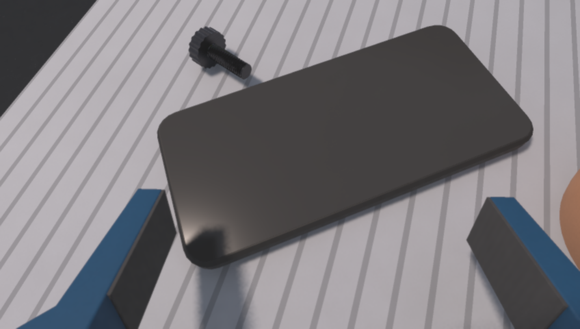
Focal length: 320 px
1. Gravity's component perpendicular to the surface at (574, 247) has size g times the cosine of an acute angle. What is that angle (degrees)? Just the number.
73
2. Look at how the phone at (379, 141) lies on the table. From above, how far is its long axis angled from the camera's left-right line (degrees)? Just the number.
21
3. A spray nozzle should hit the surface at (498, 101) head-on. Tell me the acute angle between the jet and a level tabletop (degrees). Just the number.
90
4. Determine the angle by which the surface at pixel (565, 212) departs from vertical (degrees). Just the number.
16
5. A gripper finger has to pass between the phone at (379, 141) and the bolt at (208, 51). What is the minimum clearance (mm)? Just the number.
5
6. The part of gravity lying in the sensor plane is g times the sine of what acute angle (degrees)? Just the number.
26
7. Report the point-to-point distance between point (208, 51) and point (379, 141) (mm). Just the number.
93
